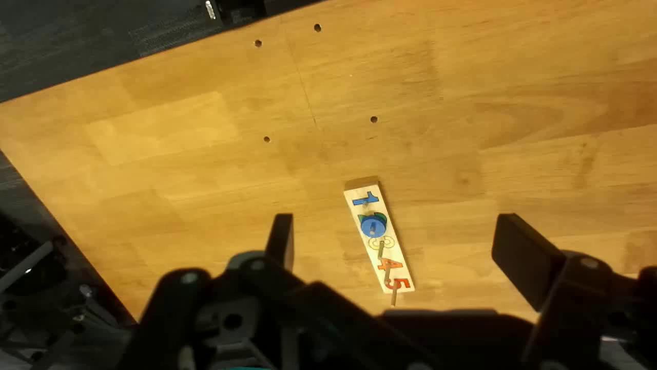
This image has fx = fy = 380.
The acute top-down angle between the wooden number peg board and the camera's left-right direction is 69°.
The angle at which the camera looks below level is 55°.
